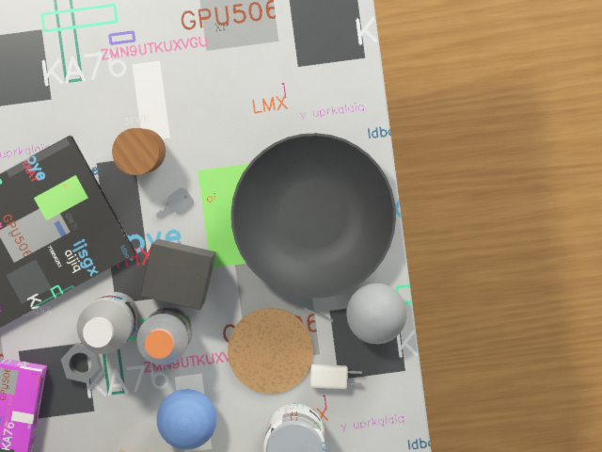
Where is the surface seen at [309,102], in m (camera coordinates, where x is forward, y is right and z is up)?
(1.880, 0.010, 0.138)

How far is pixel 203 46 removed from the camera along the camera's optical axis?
1.877 m

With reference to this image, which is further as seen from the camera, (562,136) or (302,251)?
(562,136)

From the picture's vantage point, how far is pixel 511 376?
8.358 ft

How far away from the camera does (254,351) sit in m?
1.891

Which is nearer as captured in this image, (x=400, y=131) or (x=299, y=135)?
(x=299, y=135)

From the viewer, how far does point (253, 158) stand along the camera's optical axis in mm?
1883

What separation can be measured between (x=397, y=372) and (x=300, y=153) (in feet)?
0.883

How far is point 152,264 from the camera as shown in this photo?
1.805m

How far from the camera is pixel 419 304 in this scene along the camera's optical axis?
2543mm

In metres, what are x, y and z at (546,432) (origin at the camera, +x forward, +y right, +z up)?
(2.552, 0.373, -0.313)

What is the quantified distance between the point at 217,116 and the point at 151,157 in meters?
0.119

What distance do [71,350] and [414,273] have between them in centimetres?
79.3

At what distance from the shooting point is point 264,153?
184.4cm

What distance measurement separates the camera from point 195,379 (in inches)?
74.66

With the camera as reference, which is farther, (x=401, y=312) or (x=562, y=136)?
(x=562, y=136)

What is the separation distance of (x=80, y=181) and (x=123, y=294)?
0.445ft

